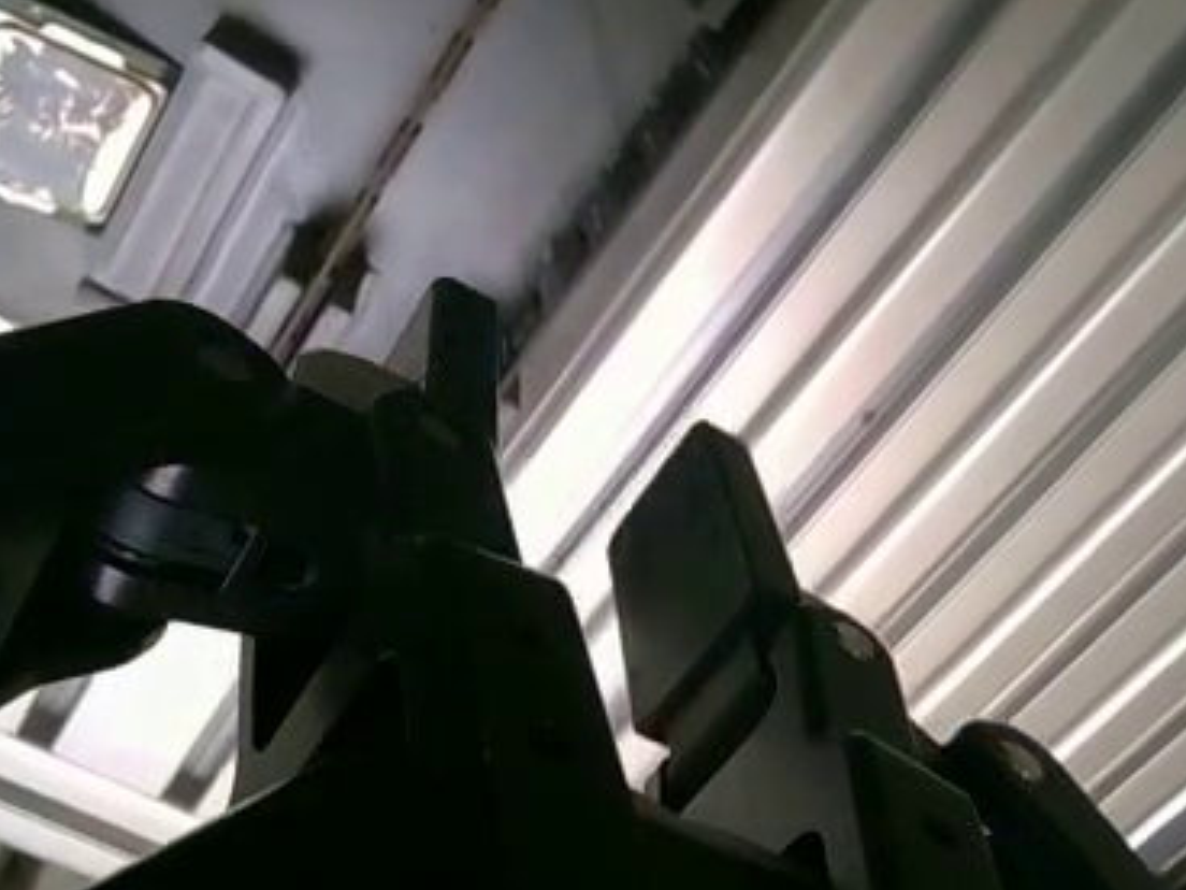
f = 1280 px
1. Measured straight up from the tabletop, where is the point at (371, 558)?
~14.9 cm
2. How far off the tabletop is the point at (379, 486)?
~14.1 cm
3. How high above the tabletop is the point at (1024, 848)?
~16.2 cm
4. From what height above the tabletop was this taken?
~23.5 cm
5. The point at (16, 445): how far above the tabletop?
~15.6 cm
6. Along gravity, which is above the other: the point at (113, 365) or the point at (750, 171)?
the point at (113, 365)
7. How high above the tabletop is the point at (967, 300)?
~0.0 cm
